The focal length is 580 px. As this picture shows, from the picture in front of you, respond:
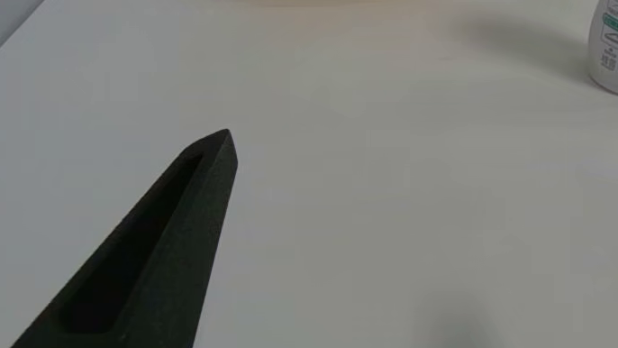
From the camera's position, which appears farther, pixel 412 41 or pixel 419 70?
pixel 412 41

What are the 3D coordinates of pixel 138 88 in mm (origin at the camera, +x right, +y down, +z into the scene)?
(-92, -47, 346)

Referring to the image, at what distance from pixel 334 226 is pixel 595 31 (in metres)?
0.167

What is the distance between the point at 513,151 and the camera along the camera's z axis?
0.260 meters

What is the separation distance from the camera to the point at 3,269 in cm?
25.9

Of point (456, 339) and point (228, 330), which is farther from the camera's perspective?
point (228, 330)

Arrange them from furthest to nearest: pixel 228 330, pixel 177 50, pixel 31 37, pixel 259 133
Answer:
pixel 31 37 → pixel 177 50 → pixel 259 133 → pixel 228 330

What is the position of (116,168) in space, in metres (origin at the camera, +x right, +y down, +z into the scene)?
(-0.088, -0.003, 0.296)

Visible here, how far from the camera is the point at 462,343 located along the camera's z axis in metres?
0.194

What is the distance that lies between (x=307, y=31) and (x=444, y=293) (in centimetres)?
21.2

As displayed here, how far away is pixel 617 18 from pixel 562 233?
115mm

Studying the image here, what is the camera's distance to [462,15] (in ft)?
1.177

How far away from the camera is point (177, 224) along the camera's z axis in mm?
97

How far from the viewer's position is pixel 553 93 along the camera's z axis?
28.8cm

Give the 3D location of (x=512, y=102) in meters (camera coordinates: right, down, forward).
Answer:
(0.105, -0.037, 0.288)

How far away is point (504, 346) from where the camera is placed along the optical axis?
190 mm

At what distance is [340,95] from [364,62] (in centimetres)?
3.3

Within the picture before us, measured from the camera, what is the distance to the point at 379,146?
278 mm

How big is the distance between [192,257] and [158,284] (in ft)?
0.047

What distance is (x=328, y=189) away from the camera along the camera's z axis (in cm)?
26.2

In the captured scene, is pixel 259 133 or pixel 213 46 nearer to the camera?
pixel 259 133

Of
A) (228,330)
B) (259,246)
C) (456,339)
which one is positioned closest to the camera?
(456,339)

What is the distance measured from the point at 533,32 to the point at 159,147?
0.221 m
